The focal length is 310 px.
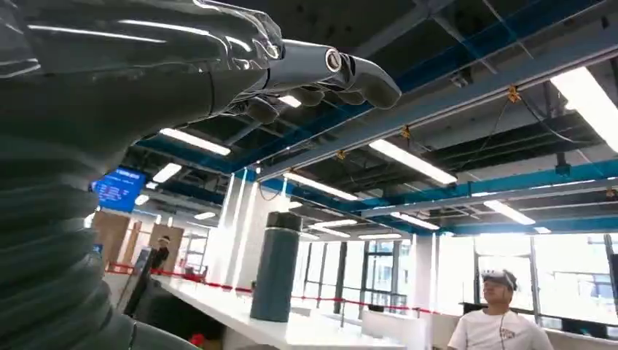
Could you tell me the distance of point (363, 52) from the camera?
8.119ft
